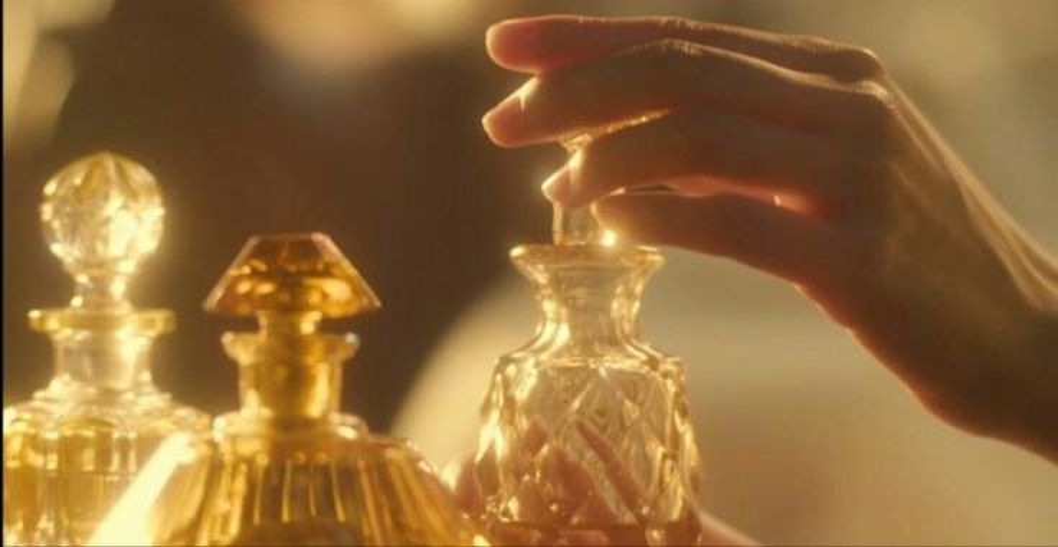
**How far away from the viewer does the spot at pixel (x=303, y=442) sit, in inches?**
20.0 in.

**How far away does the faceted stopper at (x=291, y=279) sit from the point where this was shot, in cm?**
49.9 cm.

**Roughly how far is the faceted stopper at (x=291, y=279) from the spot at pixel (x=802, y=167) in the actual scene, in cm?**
14.9 cm.

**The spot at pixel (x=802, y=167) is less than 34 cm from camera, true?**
No.

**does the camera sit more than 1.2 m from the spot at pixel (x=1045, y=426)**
No.

